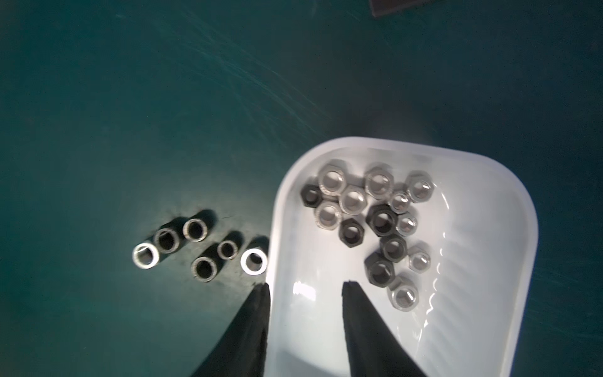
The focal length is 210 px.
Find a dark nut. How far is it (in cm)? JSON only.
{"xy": [392, 244], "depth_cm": 19.4}
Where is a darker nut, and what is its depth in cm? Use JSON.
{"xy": [382, 219], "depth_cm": 19.0}
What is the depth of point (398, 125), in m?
0.188
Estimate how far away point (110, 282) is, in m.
0.207
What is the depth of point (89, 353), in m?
0.214
